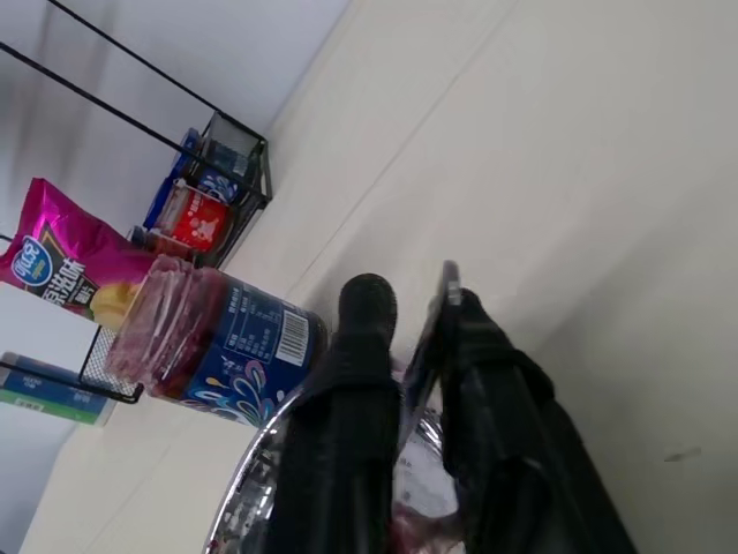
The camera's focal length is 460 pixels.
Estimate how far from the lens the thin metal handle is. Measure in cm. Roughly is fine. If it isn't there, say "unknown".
about 9 cm
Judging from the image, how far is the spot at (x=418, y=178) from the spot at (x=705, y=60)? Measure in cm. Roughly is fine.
about 12 cm
